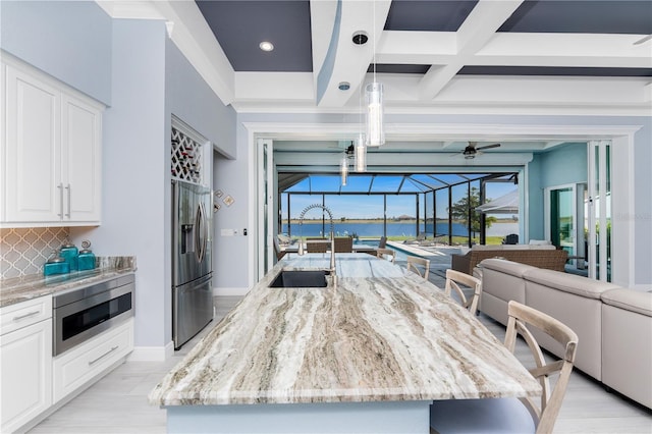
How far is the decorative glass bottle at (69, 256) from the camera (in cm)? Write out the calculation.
Endpoints: (70, 243), (69, 270)
Real size ≈ 21.5 cm
Size in pixels = √((70 - 69)² + (270 - 243)²) = 27 px
Focal length ≈ 300 px
Distance from the camera = focal length · real size / size in pixels = 300 · 21.5 / 27 = 238.9 cm
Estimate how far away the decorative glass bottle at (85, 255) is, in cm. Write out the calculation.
Endpoints: (87, 240), (87, 270)
Real size ≈ 24.6 cm
Size in pixels = 270 - 240 = 30 px
Distance from the camera = focal length · real size / size in pixels = 300 · 24.6 / 30 = 246.0 cm
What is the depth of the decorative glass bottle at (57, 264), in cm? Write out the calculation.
Endpoints: (43, 267), (69, 267)
Real size ≈ 19.4 cm
Size in pixels = 69 - 43 = 26 px
Distance from the camera = focal length · real size / size in pixels = 300 · 19.4 / 26 = 223.8 cm
